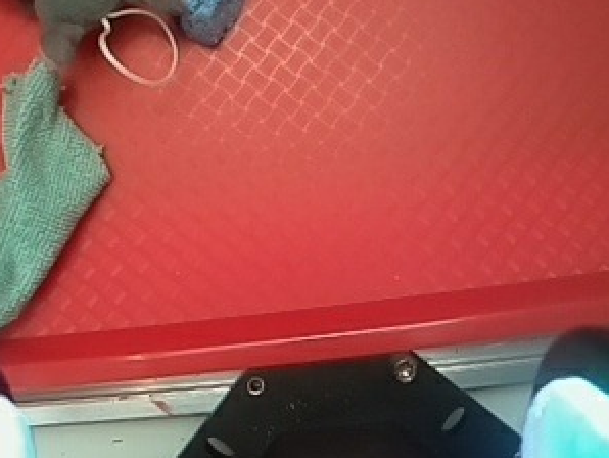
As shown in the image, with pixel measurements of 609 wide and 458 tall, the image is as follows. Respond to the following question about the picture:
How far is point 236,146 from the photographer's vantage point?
0.30 m

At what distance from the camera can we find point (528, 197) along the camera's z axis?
307mm

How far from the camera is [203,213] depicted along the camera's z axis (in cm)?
29.8

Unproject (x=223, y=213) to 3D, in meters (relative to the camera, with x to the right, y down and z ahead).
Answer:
(-0.035, -0.006, 0.299)

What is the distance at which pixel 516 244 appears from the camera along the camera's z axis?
1.007 ft

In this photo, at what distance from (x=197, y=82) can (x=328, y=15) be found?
0.219ft

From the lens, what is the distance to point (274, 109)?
29.9 cm

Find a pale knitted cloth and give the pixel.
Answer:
[25, 223]

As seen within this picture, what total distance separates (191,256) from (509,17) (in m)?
0.18

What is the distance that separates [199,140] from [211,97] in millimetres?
20

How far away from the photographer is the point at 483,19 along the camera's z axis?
303 millimetres

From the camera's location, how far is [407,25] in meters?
0.30

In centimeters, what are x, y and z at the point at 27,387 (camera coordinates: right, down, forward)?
(-11.8, 6.8, 28.6)

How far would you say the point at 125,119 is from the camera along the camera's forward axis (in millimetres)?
295

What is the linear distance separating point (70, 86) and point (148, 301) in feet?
0.34
